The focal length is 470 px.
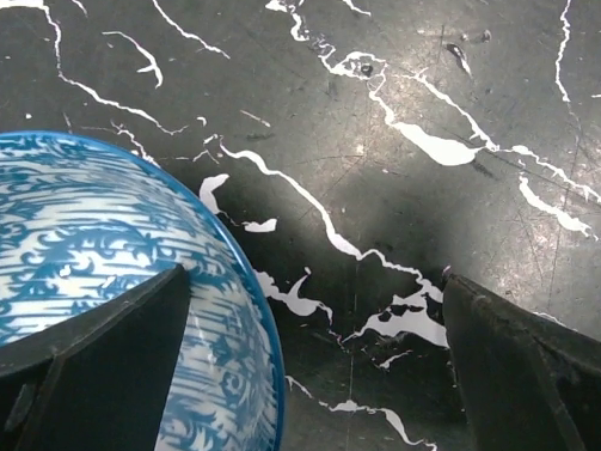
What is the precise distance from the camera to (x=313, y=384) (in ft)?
0.53

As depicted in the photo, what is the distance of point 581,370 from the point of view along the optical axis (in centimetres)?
7.1

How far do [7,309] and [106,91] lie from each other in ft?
0.26

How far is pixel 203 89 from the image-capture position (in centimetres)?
16.0

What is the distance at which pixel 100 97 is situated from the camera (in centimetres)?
16.6

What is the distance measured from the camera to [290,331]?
0.16m

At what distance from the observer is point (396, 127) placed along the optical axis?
0.15 meters

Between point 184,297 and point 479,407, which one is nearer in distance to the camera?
point 479,407

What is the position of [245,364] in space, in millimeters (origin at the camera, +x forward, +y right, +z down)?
(138, -16, 41)

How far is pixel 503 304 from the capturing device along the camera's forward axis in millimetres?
110

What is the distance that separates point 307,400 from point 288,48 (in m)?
0.12

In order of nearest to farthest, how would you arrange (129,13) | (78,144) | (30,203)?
(78,144) < (30,203) < (129,13)

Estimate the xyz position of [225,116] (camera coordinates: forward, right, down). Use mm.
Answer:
(159, -25, -37)

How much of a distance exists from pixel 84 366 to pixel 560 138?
144mm

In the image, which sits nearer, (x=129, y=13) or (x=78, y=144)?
(x=78, y=144)

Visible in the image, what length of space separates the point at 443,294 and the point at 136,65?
0.423 feet

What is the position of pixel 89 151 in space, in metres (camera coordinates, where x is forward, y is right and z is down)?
(0.110, -0.049, -0.017)

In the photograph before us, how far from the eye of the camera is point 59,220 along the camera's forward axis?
0.479ft

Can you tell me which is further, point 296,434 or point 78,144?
point 296,434

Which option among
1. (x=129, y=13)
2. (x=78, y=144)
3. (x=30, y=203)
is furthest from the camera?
(x=129, y=13)

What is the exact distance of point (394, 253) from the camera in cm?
15.4

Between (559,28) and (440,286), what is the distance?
8.9 cm

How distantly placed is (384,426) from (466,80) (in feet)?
0.39
